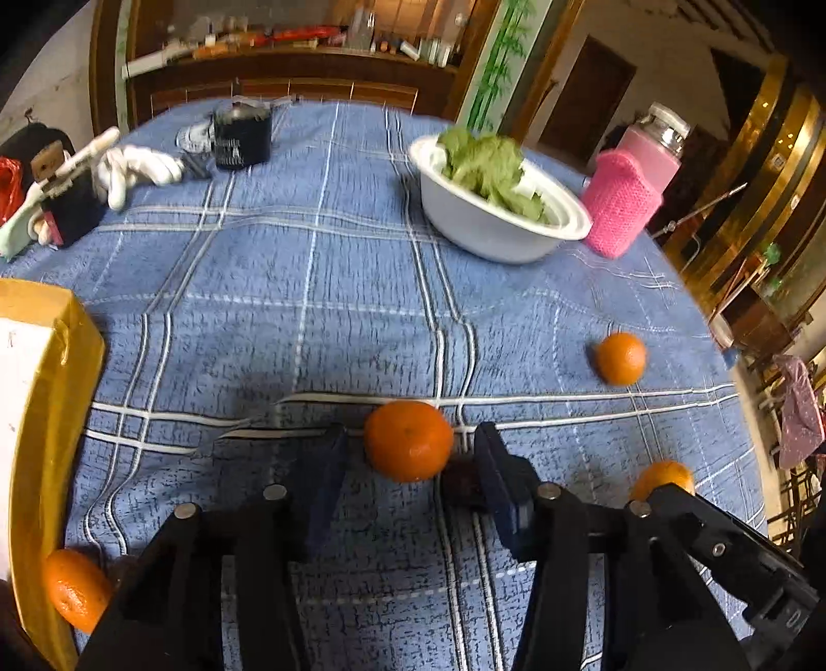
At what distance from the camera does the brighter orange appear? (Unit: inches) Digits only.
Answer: 4.2
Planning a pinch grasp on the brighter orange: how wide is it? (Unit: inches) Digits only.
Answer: 1.3
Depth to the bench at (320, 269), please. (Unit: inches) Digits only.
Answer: 6.8
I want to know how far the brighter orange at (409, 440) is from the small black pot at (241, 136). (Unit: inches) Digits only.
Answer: 10.9
